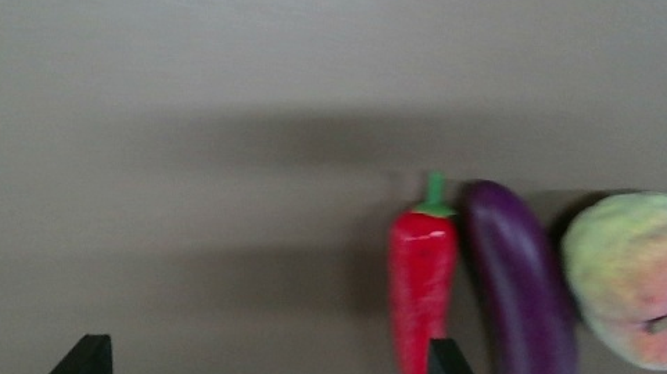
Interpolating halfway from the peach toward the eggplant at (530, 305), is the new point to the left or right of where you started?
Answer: left
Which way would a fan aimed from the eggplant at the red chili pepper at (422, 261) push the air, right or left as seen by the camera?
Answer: left
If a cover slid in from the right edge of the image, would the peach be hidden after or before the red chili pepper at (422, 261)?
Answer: before
